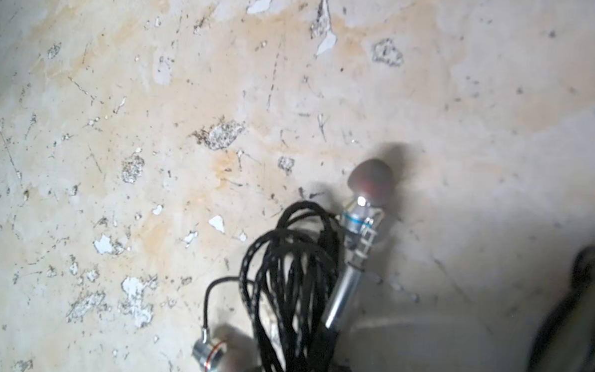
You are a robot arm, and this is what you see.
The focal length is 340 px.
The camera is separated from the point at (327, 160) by 10.5 cm.
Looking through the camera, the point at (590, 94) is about 7.7 cm away.
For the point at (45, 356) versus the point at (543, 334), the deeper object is the point at (45, 356).
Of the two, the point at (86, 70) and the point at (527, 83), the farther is the point at (86, 70).
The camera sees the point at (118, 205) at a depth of 15.6 cm.
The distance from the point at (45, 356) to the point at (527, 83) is 25.2 cm.
